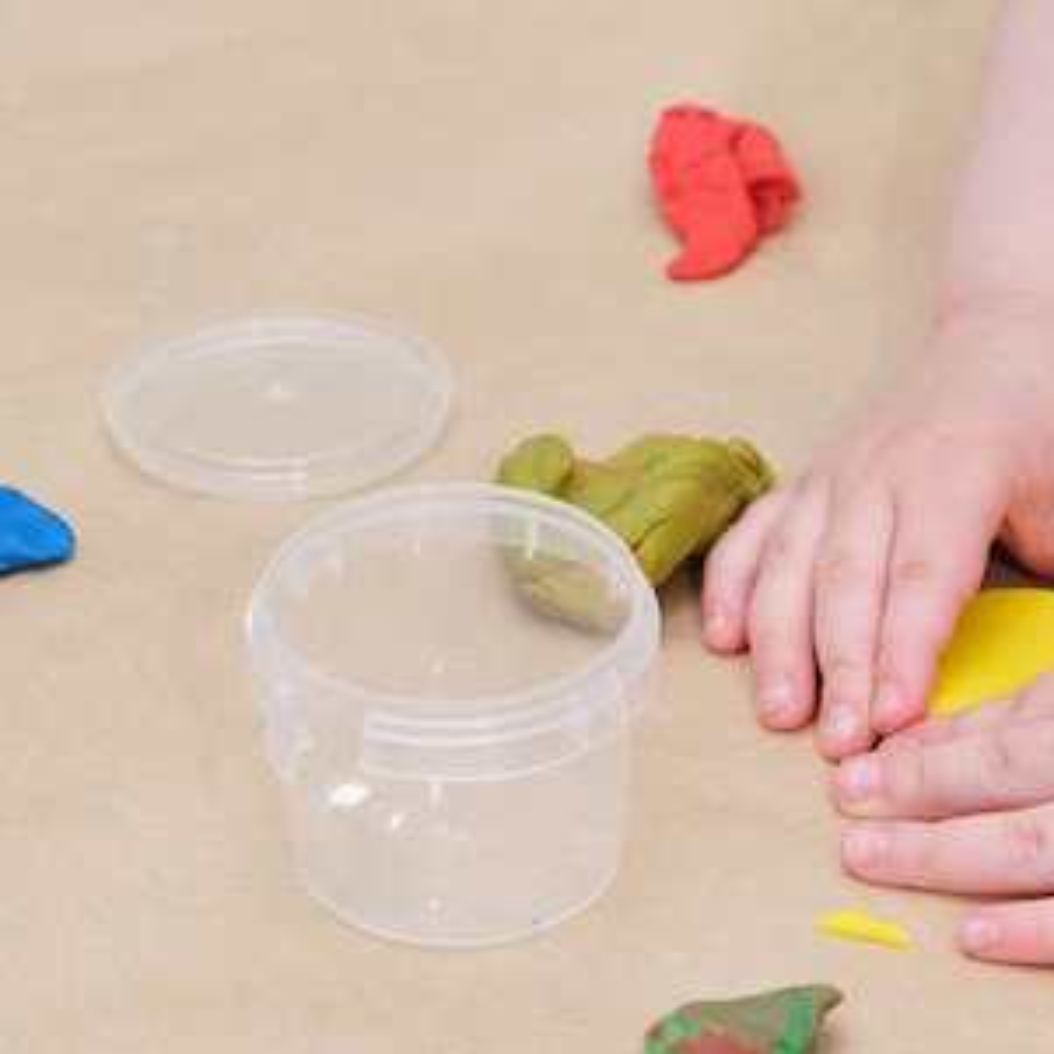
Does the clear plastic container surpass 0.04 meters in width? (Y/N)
Y.
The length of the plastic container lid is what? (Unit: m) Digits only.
0.069
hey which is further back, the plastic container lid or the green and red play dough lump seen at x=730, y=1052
plastic container lid
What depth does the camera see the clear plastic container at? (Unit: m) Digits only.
0.651
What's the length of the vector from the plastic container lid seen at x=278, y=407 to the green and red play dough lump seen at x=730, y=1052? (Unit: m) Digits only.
0.227
